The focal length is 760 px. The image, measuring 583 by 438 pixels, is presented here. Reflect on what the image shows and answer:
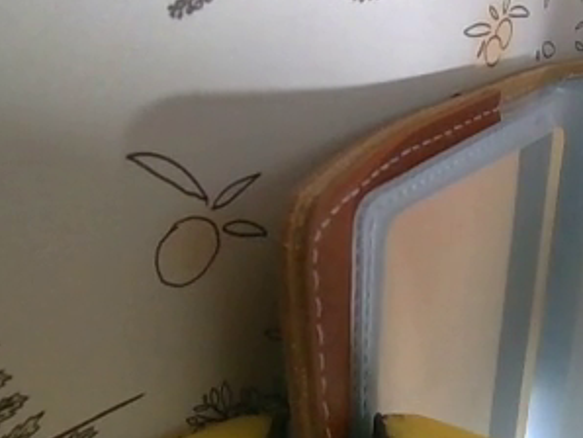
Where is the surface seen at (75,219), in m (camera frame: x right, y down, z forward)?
(-0.020, 0.000, 0.071)

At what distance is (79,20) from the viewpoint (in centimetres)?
6.5

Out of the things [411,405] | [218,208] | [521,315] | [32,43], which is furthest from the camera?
[521,315]

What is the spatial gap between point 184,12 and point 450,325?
0.219 ft

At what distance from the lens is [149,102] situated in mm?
73

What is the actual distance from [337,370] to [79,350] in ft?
0.095

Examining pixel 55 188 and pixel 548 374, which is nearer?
pixel 55 188

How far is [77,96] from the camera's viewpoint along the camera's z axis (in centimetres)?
6.7

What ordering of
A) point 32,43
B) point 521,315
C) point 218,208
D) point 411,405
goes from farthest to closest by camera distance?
point 521,315 → point 411,405 → point 218,208 → point 32,43

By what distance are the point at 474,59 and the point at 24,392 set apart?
7.9 centimetres

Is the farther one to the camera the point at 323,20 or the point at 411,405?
the point at 411,405

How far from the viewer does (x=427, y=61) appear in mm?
105

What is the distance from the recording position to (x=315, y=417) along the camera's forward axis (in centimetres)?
8.7

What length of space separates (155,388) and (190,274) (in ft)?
0.042

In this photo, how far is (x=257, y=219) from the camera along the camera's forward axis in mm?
89

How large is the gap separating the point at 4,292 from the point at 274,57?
0.037 metres

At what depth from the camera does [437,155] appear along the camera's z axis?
0.099 metres

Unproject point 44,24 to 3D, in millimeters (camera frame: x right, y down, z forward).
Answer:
(-20, -16, 63)

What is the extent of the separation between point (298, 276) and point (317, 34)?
28mm

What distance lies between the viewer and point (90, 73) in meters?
0.067

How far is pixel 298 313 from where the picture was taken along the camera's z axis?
0.083 m

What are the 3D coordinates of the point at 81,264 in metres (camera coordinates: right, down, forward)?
(-0.020, 0.004, 0.072)
